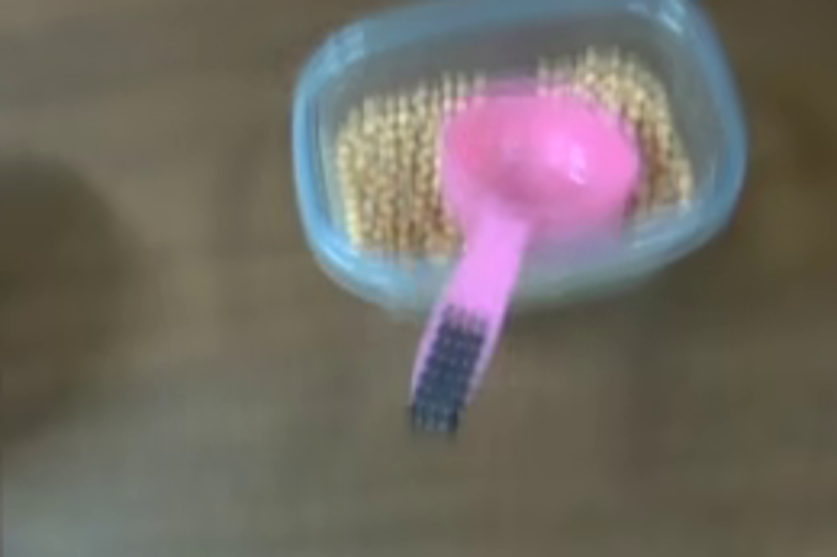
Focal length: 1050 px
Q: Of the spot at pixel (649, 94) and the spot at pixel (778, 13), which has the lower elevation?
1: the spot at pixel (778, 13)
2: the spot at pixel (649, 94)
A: 1
